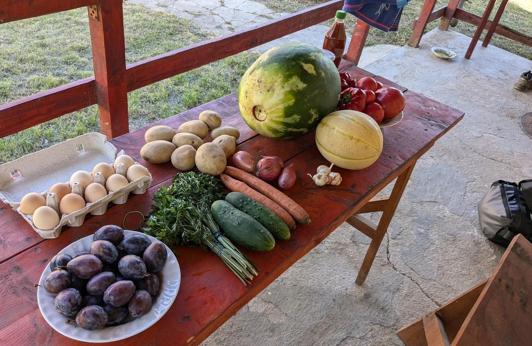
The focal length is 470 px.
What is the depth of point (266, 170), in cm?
102.4
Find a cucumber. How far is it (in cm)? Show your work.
Position in the image: (259, 214)
Endpoints: (228, 193), (289, 235)
Size in pixels = √((289 − 228)² + (235 − 193)²) = 74 px
True size ≈ 14.5 cm
Depth = focal length × true size / size in pixels = 470 × 14.5 / 74 = 92.1 cm
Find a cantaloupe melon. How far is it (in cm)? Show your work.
Position in the image: (349, 139)
Endpoints: (316, 128), (382, 150)
Size in pixels = √((382 − 316)² + (150 − 128)²) = 70 px
True size ≈ 15.4 cm
Depth = focal length × true size / size in pixels = 470 × 15.4 / 70 = 103.4 cm
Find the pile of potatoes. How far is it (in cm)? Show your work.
Position in the image: (192, 144)
Endpoints: (140, 150), (235, 141)
Size in pixels = √((235 − 140)² + (150 − 141)²) = 95 px
True size ≈ 21.4 cm
Depth = focal length × true size / size in pixels = 470 × 21.4 / 95 = 105.9 cm
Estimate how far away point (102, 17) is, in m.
1.196
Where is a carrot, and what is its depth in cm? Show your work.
Position in the image: (270, 193)
Endpoints: (227, 165), (309, 219)
Size in pixels = √((309 − 227)² + (219 − 165)²) = 98 px
True size ≈ 20.6 cm
Depth = focal length × true size / size in pixels = 470 × 20.6 / 98 = 98.8 cm
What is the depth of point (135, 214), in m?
0.943
